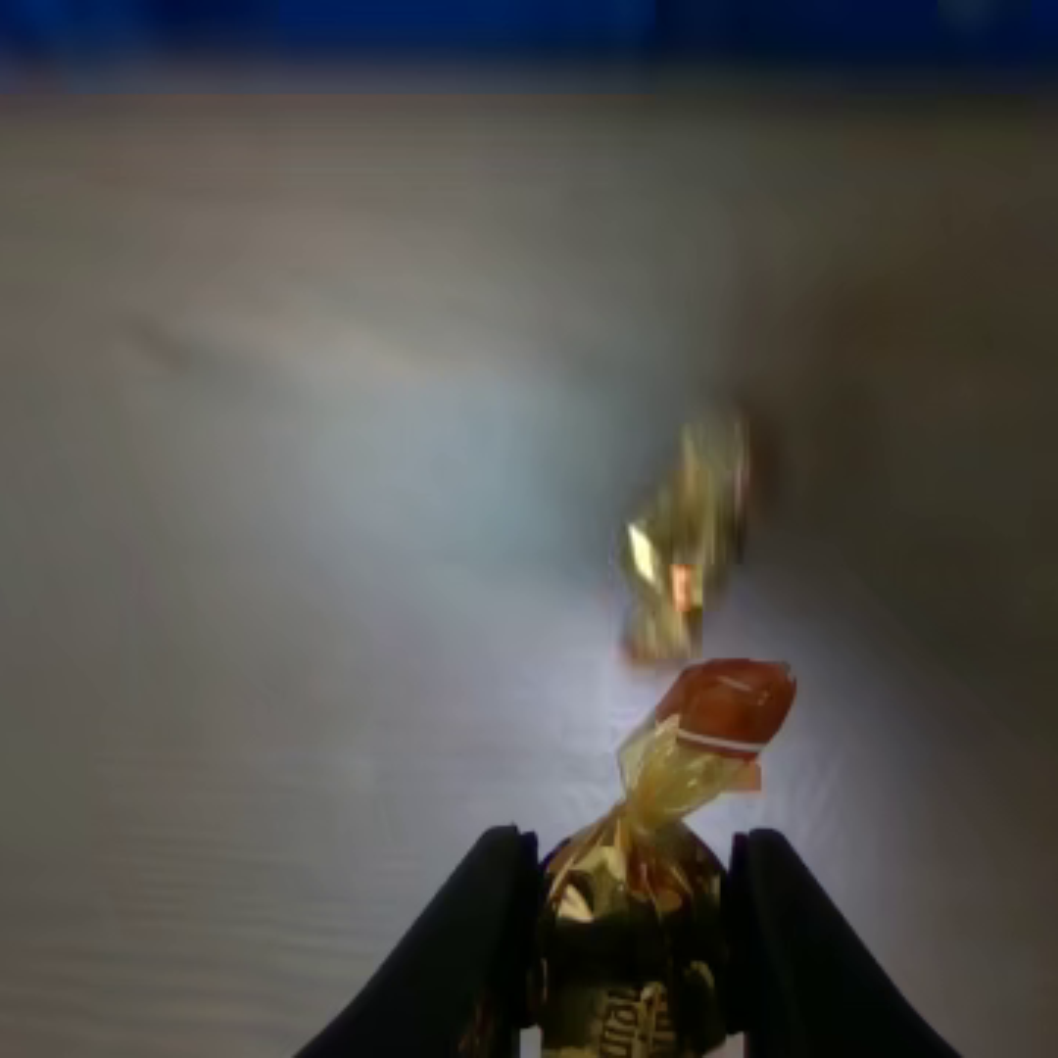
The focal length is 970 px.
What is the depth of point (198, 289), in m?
0.205
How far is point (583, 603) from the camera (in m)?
0.209
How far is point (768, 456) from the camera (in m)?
0.202
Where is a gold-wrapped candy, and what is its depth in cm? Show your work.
Position in the image: (692, 524)
Edge pixels: (660, 661), (704, 418)
Span in the image = sqrt((704 - 660)^2 + (661 - 418)^2) = 247 px
True span: about 5.3 cm
Distance from the camera = focal length * true span / span in the image = 970 * 5.3 / 247 = 20.8 cm
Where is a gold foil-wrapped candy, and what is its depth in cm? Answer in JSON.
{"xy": [633, 941], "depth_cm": 8.1}
